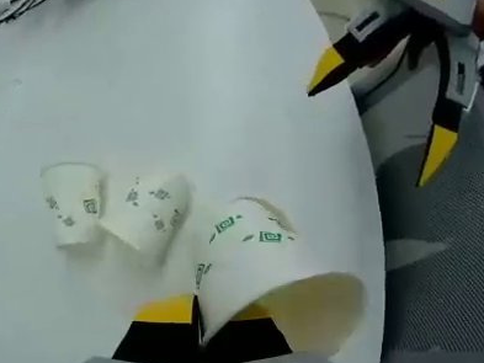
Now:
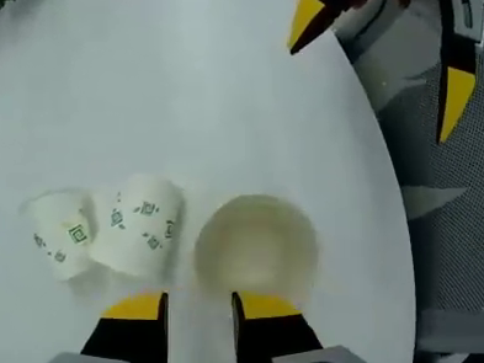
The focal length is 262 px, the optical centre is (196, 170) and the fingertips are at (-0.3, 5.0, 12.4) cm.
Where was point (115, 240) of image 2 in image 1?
[127, 215]
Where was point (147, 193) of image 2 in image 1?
[163, 181]
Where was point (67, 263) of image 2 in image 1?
[73, 229]
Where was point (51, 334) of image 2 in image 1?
[36, 300]
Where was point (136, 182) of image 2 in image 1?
[152, 171]
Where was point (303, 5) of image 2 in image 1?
[326, 57]
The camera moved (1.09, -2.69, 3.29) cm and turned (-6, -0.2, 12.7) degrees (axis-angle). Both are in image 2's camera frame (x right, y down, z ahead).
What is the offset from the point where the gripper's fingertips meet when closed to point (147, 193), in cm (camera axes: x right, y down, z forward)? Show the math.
In image 1: (163, 181)
Lens distortion: small
Without the rotation = (163, 181) rotated by (6, 0.2, -12.7) degrees = (164, 161)
Shift in y = 161 - 193 = -32 px
Pixels from centre = 161 - 170 = -9 px
Depth = (focal length × move down - pixels from centre × move ahead) / shift = (262 × (-2.69) - (-9) × 3.29) / (-32) = (-704.78 - (-29.61)) / (-32) = -675.17 / (-32) = 21.1 cm
Right of the camera = (x - centre x) × depth / focal length = (147 - 196) × 21.1 / 262 = -3.9 cm
Down from the camera = (y - centre y) × depth / focal length = (193 - 170) × 21.1 / 262 = 1.9 cm
From the fingertips = (right, down, depth) - fingertips = (-3.9, 1.9, 21.1) - (-0.3, 5.0, 12.4) = (-3.6, -3.1, 8.7) cm
Between the fingers? no
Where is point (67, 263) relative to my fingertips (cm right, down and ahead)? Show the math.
In image 1: (73, 229)
Lens distortion: too large to triangulate
Depth ≈ 20.2 cm
Right of the camera ≈ -11.6 cm
Down from the camera ≈ 8.3 cm
From the fingertips = (right, down, depth) - fingertips = (-11.6, 8.3, 20.2) - (-0.3, 5.0, 12.4) = (-11.3, 3.3, 7.8) cm
Between the fingers? no
